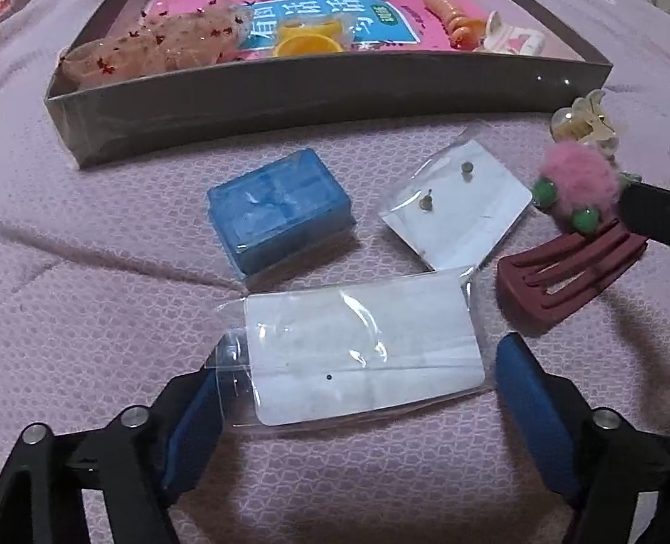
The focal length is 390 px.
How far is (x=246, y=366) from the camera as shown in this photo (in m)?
0.108

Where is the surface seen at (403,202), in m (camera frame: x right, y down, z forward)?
(0.024, -0.025, 0.136)

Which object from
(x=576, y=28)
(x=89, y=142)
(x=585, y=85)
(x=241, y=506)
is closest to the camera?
(x=241, y=506)

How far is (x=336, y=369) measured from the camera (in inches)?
4.13

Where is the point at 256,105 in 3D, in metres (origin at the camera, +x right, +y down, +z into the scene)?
(-0.034, -0.068, 0.148)

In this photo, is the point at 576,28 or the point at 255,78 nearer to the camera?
the point at 255,78

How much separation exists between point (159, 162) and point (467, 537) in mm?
180

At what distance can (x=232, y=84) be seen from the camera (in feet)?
0.443

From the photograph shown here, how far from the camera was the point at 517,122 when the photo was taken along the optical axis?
0.180m

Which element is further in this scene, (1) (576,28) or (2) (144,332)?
(1) (576,28)

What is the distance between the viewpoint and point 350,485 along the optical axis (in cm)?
10.0

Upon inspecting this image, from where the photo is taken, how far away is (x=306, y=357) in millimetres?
107

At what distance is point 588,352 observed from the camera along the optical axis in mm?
125

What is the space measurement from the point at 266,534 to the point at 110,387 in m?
0.067

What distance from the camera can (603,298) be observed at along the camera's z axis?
0.450ft

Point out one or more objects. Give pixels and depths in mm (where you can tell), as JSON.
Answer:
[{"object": "shallow dark tray", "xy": [306, 100], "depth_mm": 151}, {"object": "blue box", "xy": [279, 210], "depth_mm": 118}, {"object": "plastic sleeve", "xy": [362, 351], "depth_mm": 107}, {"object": "maroon comb clip", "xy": [569, 275], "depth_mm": 138}, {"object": "pink fuzzy clip", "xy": [579, 184], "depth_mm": 141}, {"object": "mauve quilt", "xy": [24, 232]}]

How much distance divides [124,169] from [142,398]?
0.098 meters

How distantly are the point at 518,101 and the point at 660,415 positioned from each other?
0.174 m
